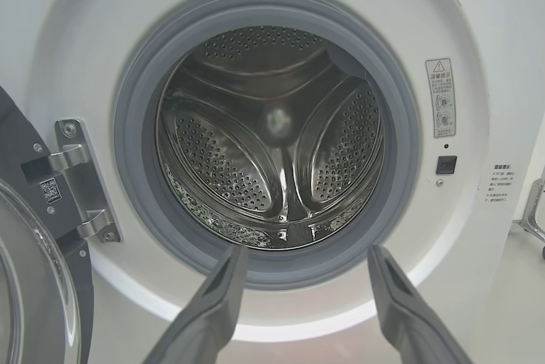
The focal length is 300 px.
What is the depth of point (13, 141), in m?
0.222
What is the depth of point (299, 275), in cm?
36.4
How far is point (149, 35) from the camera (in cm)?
26.0
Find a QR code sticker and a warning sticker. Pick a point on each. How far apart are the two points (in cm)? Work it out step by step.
QR code sticker: pixel (50, 189), depth ≈ 25.8 cm
Warning sticker: pixel (437, 67), depth ≈ 26.7 cm
Offset in the image plane ≈ 36.1 cm
Depth offset = 26.7 − 25.8 = 0.9 cm
Total distance = √(offset in the image plane² + depth offset²) = √(36.1² + 0.9²) = 36.1 cm
